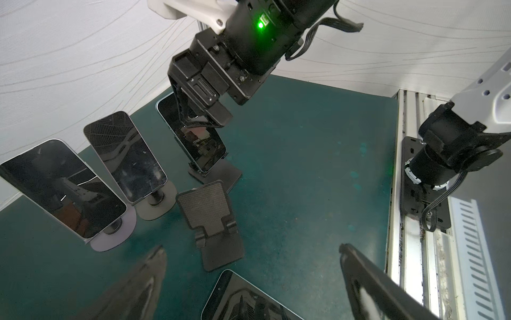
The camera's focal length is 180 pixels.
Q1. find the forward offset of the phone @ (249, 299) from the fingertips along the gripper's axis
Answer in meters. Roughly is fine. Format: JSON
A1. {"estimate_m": 0.08}

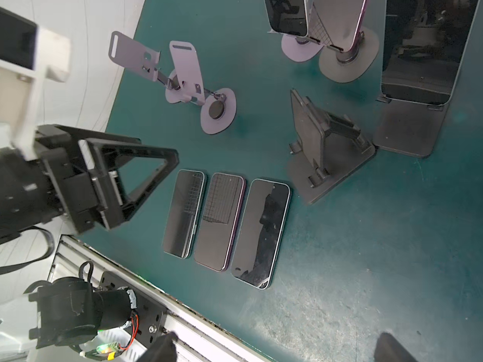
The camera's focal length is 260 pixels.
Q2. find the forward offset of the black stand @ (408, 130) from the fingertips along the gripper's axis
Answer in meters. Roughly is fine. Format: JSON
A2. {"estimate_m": 0.26}

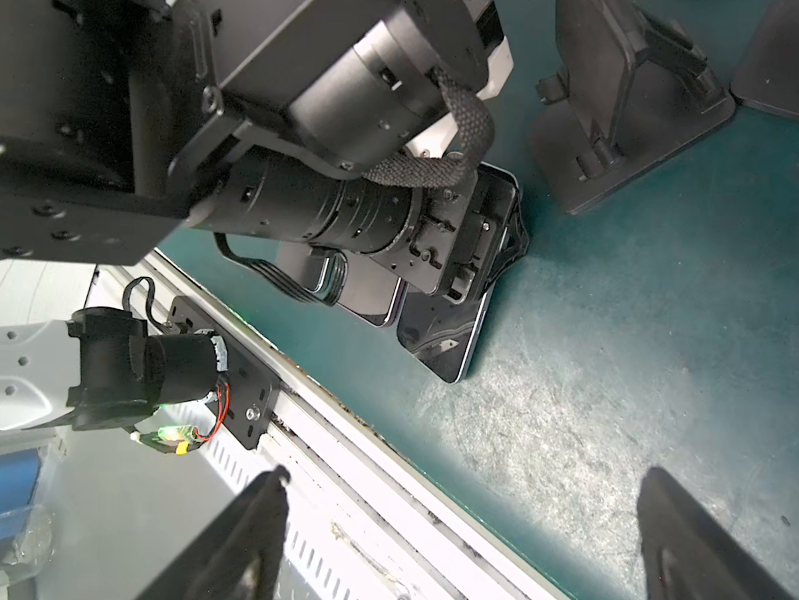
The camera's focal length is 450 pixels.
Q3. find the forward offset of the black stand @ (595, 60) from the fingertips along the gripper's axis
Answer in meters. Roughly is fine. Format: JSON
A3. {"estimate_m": 0.15}

